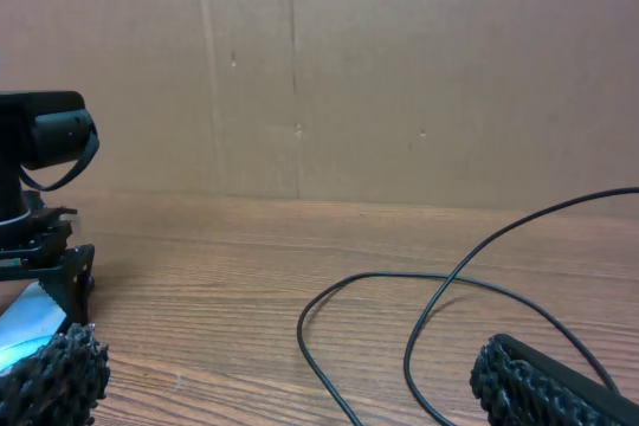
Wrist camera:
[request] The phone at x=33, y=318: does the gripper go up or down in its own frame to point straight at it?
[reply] down
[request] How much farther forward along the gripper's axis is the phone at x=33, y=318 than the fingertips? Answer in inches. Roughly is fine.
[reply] 9
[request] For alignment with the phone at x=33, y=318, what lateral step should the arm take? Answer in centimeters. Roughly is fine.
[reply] left 27
